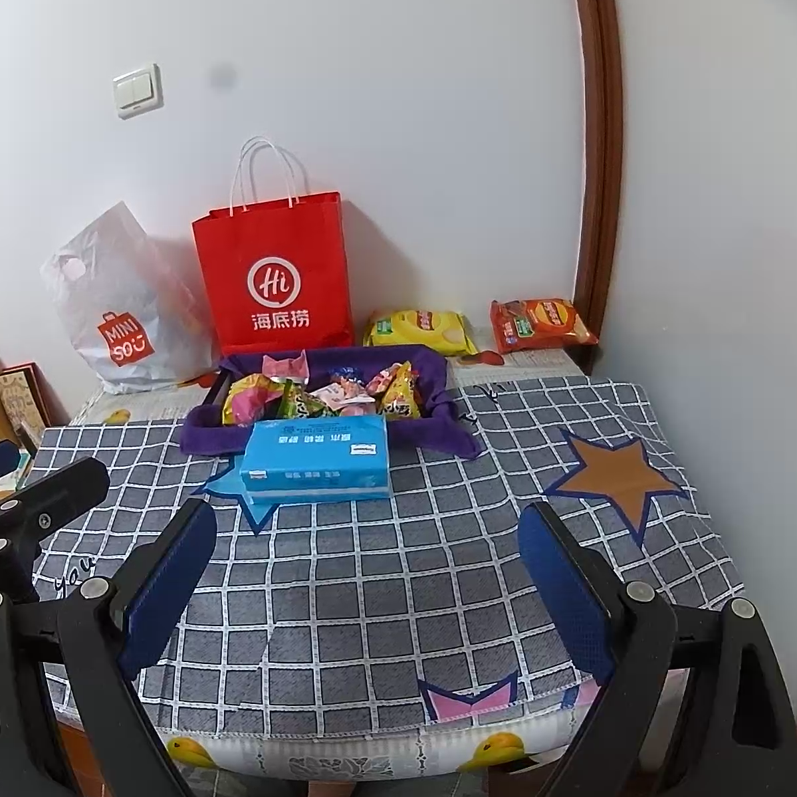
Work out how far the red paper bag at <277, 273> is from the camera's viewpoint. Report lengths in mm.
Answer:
It's about 601 mm away.
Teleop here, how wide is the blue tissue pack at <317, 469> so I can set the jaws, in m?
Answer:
It's about 0.093 m across.
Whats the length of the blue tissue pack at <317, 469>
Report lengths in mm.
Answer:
154 mm.
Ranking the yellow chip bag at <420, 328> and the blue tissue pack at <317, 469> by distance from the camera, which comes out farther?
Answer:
The yellow chip bag, by depth.
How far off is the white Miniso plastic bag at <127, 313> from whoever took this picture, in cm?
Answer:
About 56.8 cm from the camera.
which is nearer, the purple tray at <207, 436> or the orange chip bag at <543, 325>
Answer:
The purple tray, by the look of it.
